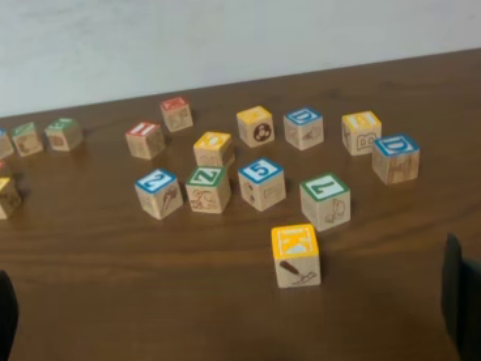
[request] narrower than 6 cm, the yellow block @ <293, 237>?
[A] No [B] Yes
[reply] B
